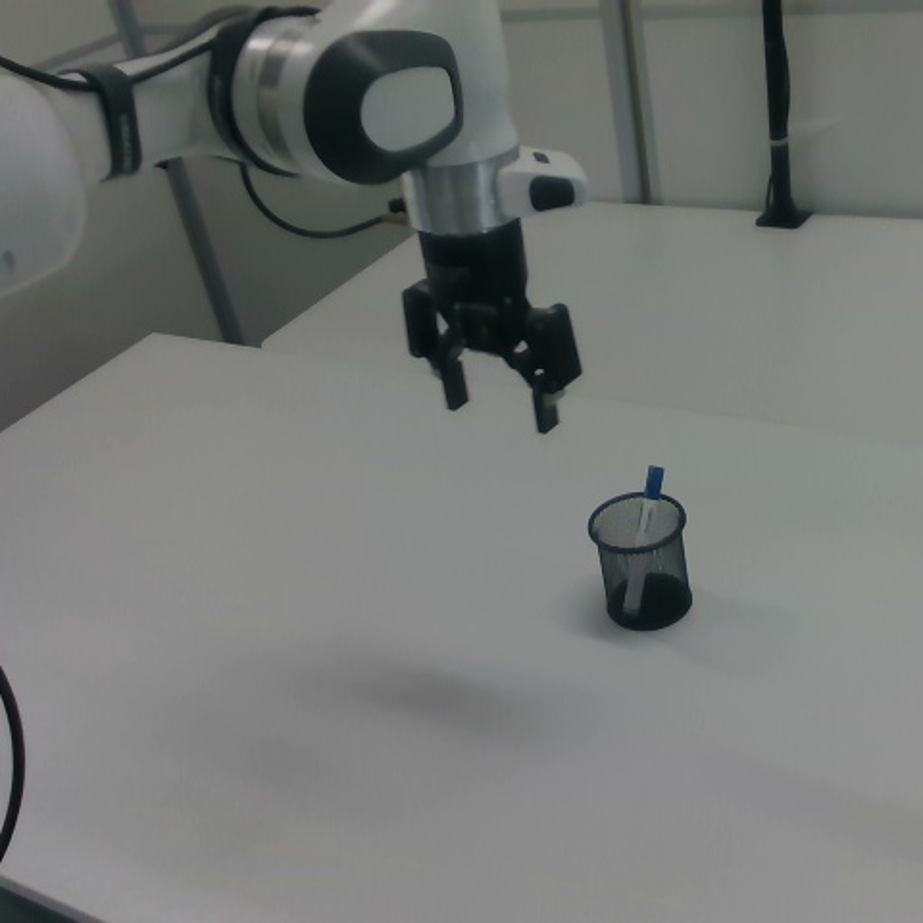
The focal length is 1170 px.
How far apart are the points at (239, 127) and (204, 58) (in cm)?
5.0
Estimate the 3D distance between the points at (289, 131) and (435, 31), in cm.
11.2
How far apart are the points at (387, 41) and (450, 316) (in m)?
0.24
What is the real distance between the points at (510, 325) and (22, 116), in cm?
37.2
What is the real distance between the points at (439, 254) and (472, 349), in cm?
9.3
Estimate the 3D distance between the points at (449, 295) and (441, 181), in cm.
8.8
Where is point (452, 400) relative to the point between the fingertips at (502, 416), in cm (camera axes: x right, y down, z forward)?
-4.1, -1.3, 1.2
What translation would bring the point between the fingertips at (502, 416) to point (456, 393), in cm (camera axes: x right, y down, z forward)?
-3.9, -1.9, 1.4
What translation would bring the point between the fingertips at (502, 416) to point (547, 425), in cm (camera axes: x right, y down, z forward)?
3.7, 0.9, -3.3
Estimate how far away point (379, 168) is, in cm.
71.3
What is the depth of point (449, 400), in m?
0.94
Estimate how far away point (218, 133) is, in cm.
74.9
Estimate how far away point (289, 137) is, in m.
0.70
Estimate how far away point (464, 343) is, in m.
0.89
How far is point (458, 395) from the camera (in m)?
0.94
